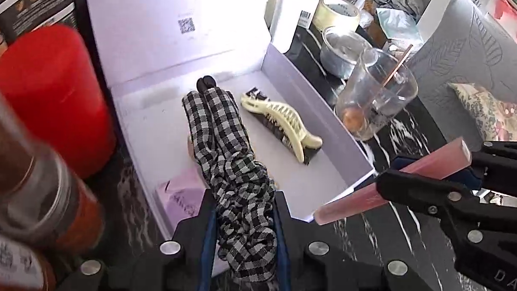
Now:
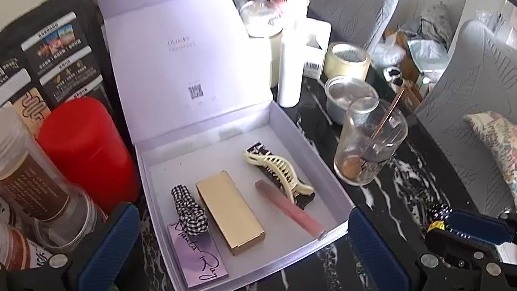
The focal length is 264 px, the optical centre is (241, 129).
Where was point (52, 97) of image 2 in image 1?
[11, 29]
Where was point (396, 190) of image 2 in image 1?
[394, 148]
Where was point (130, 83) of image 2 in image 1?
[107, 13]
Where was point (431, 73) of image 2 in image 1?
[398, 41]
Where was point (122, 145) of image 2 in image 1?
[97, 87]
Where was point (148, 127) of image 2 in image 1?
[128, 65]
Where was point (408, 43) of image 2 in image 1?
[377, 10]
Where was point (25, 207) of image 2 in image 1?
out of view
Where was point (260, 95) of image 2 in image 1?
[257, 35]
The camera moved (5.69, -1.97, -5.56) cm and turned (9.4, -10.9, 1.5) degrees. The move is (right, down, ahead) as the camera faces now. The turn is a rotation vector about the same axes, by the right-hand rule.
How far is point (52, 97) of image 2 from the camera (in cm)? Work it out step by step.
Match in image 1: (11, 29)
Lens distortion: too large to triangulate
Depth: about 28.9 cm
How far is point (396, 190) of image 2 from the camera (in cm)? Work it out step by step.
Match in image 1: (394, 148)
Lens distortion: too large to triangulate
Depth: about 35.3 cm
